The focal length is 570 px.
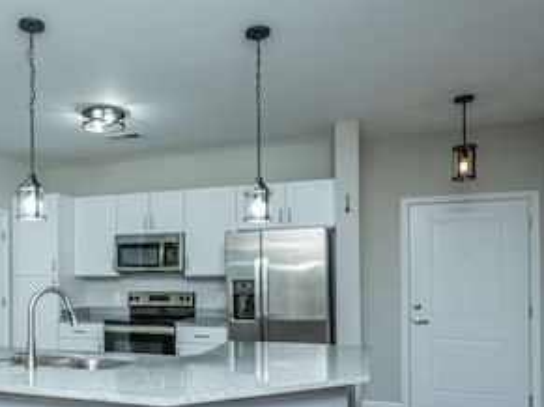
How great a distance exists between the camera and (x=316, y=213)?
16.5ft

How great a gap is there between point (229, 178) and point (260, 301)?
1.48 m

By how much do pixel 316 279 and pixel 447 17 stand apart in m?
2.22

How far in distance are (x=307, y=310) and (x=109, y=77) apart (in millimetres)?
2384

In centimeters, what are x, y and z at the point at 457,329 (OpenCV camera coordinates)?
(159, 114, 532)

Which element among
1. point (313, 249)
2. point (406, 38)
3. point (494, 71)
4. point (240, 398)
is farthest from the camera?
point (313, 249)

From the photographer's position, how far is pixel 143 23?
9.70 feet

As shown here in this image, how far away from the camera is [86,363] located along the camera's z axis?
2730mm

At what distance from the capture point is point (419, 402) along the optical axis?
529cm

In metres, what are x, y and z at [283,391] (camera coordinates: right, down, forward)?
(0.04, 0.70, 2.10)

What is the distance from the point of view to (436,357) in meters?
5.31

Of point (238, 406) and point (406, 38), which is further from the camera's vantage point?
point (406, 38)

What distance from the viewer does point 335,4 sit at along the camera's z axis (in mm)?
2944

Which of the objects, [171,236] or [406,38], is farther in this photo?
[171,236]

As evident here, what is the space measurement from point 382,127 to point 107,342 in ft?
10.2

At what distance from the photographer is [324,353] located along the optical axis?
294 centimetres

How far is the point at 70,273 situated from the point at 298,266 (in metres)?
2.33

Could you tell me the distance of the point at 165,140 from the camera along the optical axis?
5.23m

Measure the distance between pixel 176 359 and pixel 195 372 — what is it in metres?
0.43

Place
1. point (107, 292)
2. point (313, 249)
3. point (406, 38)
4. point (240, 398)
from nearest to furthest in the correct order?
point (240, 398) < point (406, 38) < point (313, 249) < point (107, 292)

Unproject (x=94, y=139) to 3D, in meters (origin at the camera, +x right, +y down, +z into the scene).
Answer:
(-1.61, -0.58, 5.04)

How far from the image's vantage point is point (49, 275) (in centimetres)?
526

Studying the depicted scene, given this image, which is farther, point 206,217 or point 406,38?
point 206,217
